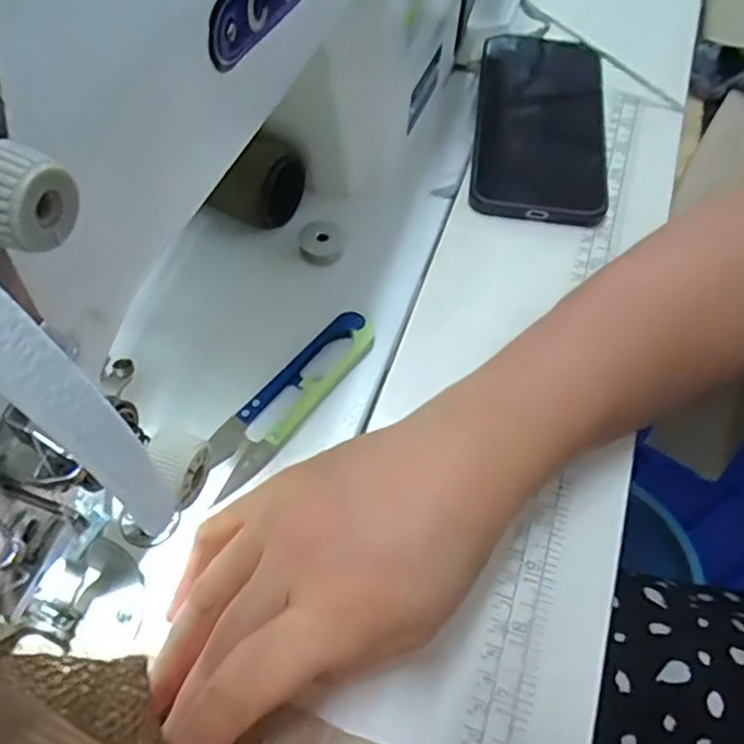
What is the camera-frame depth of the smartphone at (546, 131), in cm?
42.2
